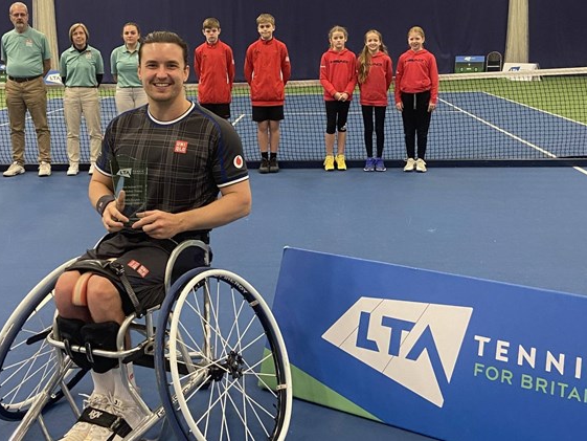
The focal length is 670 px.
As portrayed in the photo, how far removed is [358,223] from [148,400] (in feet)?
9.24

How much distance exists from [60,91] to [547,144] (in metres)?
12.0

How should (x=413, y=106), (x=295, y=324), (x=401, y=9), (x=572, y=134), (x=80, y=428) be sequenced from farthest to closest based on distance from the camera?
(x=401, y=9), (x=572, y=134), (x=413, y=106), (x=295, y=324), (x=80, y=428)

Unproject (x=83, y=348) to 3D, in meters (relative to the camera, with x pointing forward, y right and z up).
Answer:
(2.12, -0.67, -0.41)

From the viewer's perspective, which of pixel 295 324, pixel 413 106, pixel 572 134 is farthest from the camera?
pixel 572 134

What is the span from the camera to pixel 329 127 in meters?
7.27

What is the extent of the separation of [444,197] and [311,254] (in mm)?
3582

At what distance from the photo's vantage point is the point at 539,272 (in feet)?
13.7

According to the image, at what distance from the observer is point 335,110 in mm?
7219

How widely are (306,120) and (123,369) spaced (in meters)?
9.27

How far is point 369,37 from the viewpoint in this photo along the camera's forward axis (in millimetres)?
7091

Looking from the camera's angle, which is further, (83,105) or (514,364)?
(83,105)

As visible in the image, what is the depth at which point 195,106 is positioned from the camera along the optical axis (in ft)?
8.33

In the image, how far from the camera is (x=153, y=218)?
223cm

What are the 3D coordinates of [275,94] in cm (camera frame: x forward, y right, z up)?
(713, -19, 134)

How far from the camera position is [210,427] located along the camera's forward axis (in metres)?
2.62

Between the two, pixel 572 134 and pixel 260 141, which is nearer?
pixel 260 141

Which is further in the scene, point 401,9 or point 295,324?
point 401,9

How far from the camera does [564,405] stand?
2.26m

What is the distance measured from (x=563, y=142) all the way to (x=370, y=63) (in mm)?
2990

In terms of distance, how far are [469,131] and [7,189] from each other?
20.7 ft

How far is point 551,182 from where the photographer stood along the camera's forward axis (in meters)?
6.54

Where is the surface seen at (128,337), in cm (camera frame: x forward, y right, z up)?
(233, -58, -41)
